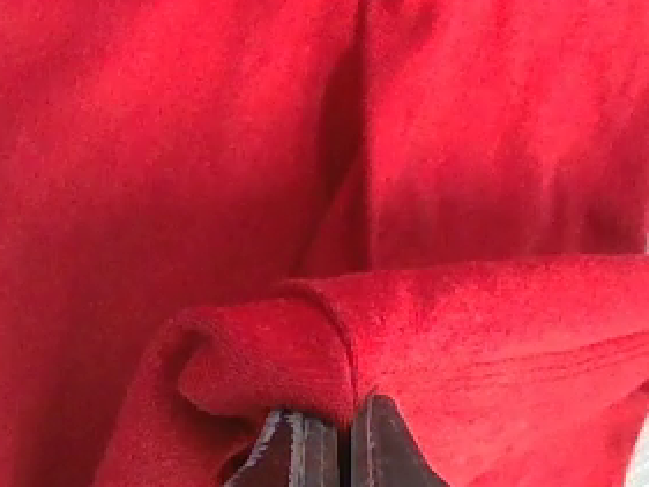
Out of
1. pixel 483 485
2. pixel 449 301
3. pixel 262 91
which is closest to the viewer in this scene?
pixel 449 301

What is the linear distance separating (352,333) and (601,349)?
85mm

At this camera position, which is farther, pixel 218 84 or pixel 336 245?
pixel 336 245

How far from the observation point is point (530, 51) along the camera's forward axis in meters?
0.23

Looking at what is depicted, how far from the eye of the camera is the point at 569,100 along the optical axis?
0.805ft

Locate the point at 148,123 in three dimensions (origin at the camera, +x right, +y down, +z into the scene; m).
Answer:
(-0.032, -0.022, 0.172)

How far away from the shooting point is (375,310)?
6.09 inches

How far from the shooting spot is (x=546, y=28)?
23.3 centimetres

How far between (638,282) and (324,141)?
0.08 metres

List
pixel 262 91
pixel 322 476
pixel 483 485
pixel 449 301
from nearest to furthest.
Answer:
1. pixel 322 476
2. pixel 449 301
3. pixel 262 91
4. pixel 483 485

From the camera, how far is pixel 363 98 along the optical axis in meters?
0.20

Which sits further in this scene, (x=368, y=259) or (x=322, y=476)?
(x=368, y=259)

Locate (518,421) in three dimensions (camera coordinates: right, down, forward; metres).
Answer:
(0.044, 0.040, 0.200)

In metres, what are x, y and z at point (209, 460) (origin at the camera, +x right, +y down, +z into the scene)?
(-0.020, 0.037, 0.154)

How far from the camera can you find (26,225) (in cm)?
16.1

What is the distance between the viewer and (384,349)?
0.15 metres

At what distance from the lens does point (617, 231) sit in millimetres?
271

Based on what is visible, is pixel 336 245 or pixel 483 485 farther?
pixel 483 485

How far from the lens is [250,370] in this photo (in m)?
0.14

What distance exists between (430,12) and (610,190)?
0.09 m

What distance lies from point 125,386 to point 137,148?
0.05 m

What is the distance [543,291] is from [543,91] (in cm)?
7.5

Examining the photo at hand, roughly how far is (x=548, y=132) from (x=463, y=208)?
1.42 inches
